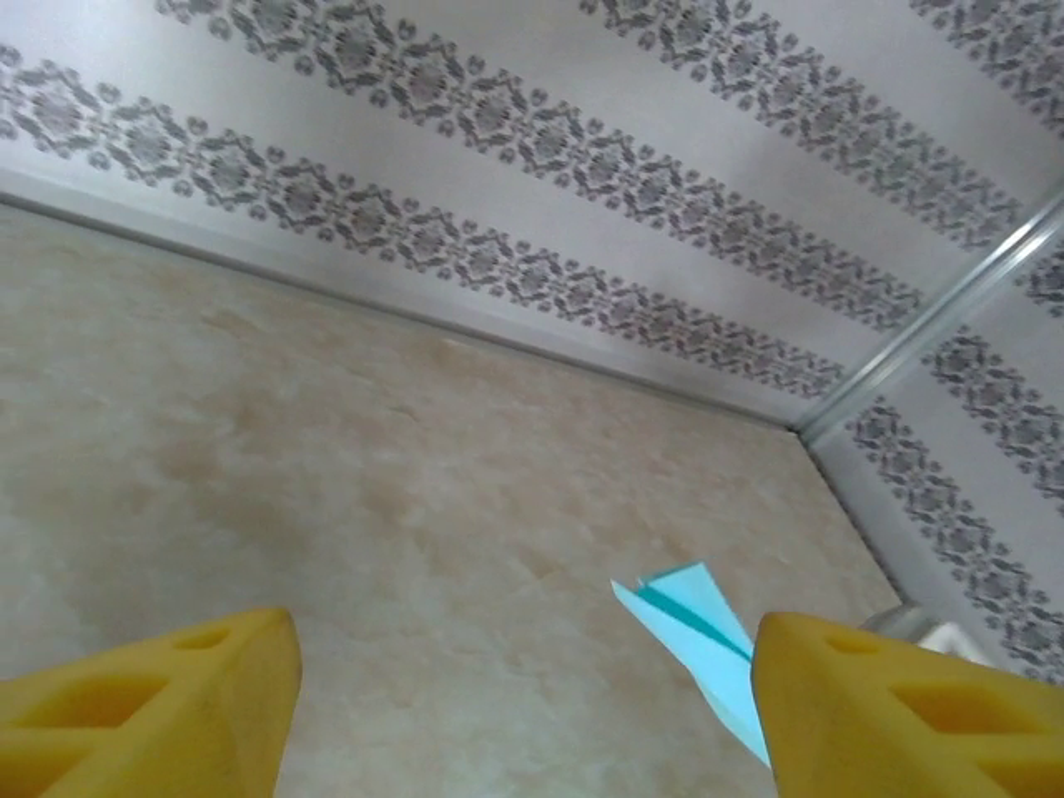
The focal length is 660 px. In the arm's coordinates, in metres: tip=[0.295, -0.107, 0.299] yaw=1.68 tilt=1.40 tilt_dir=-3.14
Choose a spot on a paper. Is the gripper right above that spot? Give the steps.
Paper: at (682, 605)
Spot straight below the gripper: below the image
Error right in the image ≈ 0.167 m
Error up in the image ≈ 0.146 m
Image right, in the arm's axes = (cos(yaw), sin(yaw)) = (cos(1.68), sin(1.68)) = (-0.109, 0.994)
Image up, in the arm's axes = (-sin(yaw), cos(yaw)) = (-0.994, -0.109)
Move = error right * image right + error up * image up = 0.167 * (-0.109, 0.994) + 0.146 * (-0.994, -0.109) = (-0.163, 0.150) m
Target = tip + move = (0.295, -0.107) + (-0.163, 0.150) = (0.132, 0.043) m
Distance to move = sqrt((-0.163)^2 + 0.150^2) = 0.222 m
Lined up (within 0.02 m)? 0.222 >= 0.02, so no
